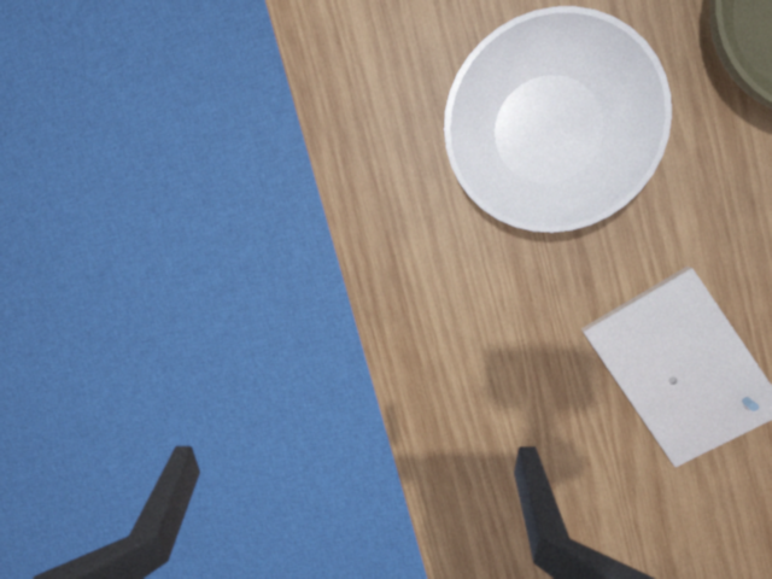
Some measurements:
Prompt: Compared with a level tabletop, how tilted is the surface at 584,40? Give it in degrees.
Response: 53°

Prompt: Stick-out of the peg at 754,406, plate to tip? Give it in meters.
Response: 0.010 m

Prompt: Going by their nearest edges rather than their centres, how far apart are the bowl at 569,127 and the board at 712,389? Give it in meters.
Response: 0.061 m

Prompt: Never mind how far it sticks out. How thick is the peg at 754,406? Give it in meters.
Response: 0.005 m

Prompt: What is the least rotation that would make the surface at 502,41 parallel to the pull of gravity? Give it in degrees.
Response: 25°

